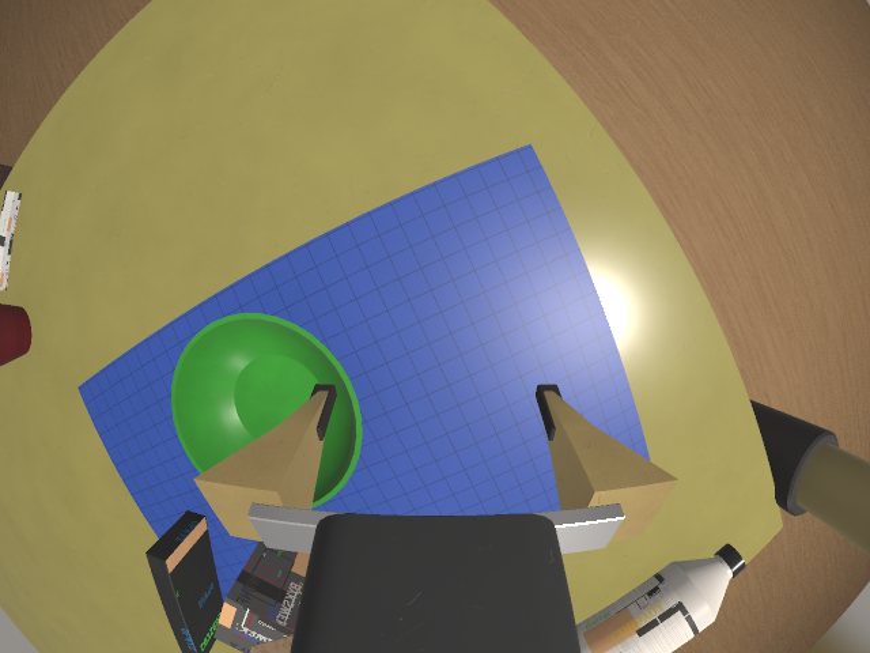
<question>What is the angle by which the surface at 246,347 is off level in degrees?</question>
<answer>~40°.</answer>
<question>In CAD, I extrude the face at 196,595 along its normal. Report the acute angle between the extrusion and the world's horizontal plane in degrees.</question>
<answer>~0°.</answer>
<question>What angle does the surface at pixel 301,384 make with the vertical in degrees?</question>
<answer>~90°.</answer>
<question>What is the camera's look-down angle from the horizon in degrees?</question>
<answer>~84°.</answer>
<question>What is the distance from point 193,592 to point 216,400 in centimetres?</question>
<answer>~15.2 centimetres.</answer>
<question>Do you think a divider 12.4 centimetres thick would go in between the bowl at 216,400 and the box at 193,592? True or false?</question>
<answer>False.</answer>
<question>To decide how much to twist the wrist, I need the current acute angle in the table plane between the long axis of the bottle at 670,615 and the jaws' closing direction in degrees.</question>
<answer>~35°.</answer>
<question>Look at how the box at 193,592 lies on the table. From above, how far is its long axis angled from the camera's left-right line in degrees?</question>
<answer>~84°.</answer>
